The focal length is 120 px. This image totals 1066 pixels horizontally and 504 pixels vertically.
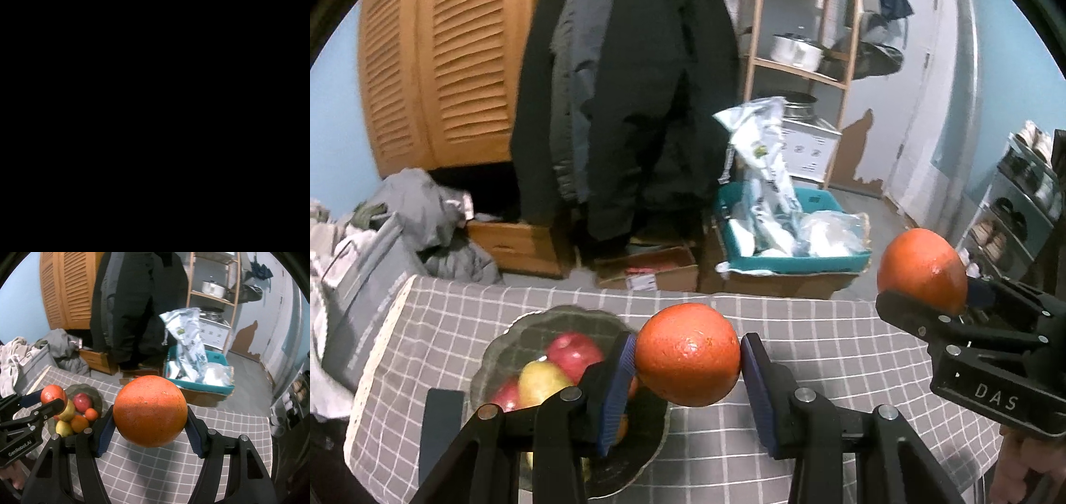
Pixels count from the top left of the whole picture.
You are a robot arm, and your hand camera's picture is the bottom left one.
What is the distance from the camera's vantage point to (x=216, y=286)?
45.4cm

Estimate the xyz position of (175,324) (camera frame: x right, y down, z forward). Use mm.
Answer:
(106, -219, 455)

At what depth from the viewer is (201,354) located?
0.602 m

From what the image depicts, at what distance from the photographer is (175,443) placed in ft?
1.033

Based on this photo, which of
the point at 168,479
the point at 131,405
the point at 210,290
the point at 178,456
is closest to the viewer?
the point at 131,405

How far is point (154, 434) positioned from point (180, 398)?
34 millimetres

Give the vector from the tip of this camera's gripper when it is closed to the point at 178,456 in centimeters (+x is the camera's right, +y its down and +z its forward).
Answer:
(8.3, 19.2, 15.7)

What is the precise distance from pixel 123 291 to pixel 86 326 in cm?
44.5

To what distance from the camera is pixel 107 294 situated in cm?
44.3

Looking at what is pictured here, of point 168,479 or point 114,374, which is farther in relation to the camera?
point 114,374

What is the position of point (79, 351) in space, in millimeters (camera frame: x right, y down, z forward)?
(-634, -231, 920)

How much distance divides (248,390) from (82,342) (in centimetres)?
168.8

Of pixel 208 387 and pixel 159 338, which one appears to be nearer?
pixel 208 387

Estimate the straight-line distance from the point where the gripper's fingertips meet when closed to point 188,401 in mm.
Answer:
504

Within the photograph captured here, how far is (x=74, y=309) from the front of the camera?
25.02 inches

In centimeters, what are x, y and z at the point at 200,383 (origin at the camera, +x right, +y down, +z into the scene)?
(22.1, 2.8, 49.1)

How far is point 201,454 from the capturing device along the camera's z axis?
6.0 centimetres

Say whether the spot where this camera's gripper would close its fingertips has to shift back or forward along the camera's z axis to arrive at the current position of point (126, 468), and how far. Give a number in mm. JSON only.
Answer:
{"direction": "forward", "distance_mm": 118}

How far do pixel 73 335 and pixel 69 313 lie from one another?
25.1 centimetres

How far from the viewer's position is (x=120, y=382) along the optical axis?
2.512 ft

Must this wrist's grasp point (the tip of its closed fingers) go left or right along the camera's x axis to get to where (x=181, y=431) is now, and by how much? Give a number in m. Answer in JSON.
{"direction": "right", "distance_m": 0.024}

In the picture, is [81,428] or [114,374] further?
[114,374]

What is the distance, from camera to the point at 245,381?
3.253 ft

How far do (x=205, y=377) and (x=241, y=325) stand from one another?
4.051 ft

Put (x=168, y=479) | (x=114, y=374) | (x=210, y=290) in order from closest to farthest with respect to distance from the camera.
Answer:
1. (x=168, y=479)
2. (x=210, y=290)
3. (x=114, y=374)

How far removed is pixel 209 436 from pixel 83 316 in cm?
90.4

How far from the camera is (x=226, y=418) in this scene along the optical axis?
0.338 m
